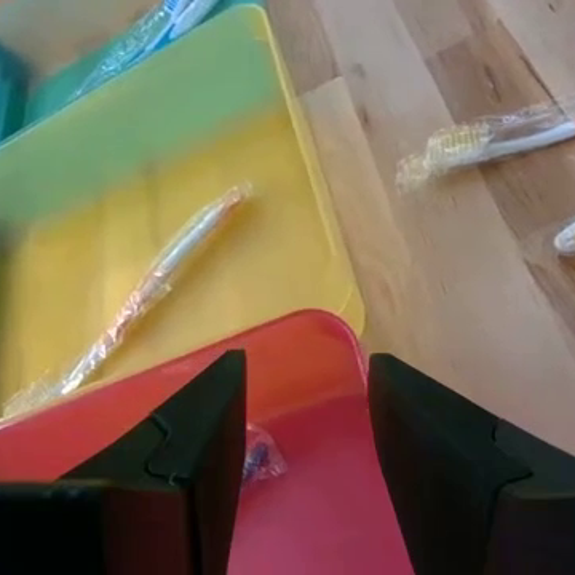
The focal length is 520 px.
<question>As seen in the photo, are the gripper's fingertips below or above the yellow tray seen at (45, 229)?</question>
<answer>below</answer>
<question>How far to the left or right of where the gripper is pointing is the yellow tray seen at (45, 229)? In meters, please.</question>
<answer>0.175 m to the left</answer>
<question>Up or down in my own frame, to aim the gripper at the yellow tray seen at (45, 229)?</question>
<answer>down</answer>
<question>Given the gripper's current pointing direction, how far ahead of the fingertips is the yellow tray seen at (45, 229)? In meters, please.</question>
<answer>0.272 m</answer>
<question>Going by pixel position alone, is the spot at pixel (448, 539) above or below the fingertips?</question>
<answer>below</answer>
